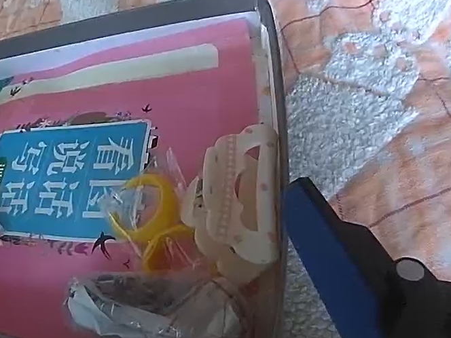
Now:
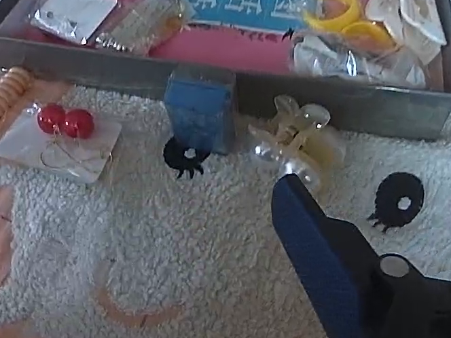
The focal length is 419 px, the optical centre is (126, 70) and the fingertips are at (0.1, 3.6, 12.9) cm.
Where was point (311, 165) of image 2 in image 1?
out of view
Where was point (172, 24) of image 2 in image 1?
out of view
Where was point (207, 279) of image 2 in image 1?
out of view
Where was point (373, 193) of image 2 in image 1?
out of view
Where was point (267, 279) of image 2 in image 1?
out of view
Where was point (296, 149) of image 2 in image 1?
out of view
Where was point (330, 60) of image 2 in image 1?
[104, 318]
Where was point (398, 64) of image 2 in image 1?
[198, 309]
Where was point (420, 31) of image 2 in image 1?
[234, 251]
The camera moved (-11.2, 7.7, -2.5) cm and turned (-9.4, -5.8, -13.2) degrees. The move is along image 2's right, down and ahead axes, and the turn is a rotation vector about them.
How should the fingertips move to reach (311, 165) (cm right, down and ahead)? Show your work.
In image 1: out of view, so can't triangulate
Depth ≈ 17.1 cm
Right of the camera ≈ 8.3 cm
Down from the camera ≈ 4.3 cm
From the fingertips = (right, down, depth) - fingertips = (8.3, 4.3, 17.1) - (0.1, 3.6, 12.9) = (8.2, 0.7, 4.2) cm
If I closed now, would that point be between the fingertips? no
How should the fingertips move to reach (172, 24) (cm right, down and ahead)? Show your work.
In image 1: out of view, so can't triangulate
Depth ≈ 27.3 cm
Right of the camera = (x - centre x) · depth / focal length = (172 - 126) · 27.3 / 419 = 3.0 cm
Down from the camera = (y - centre y) · depth / focal length = (24 - 70) · 27.3 / 419 = -3.0 cm
From the fingertips = (right, down, depth) - fingertips = (3.0, -3.0, 27.3) - (0.1, 3.6, 12.9) = (2.9, -6.6, 14.4) cm
If I closed now, would that point be between the fingertips? no
